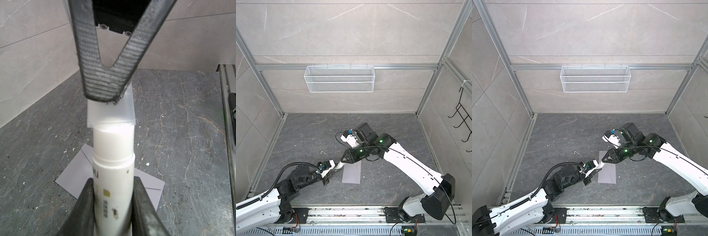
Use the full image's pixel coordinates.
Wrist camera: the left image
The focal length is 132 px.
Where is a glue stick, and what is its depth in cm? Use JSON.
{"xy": [113, 170], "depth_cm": 6.8}
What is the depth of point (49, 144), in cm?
40.1
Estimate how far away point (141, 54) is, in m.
0.060
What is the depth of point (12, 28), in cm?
51.9
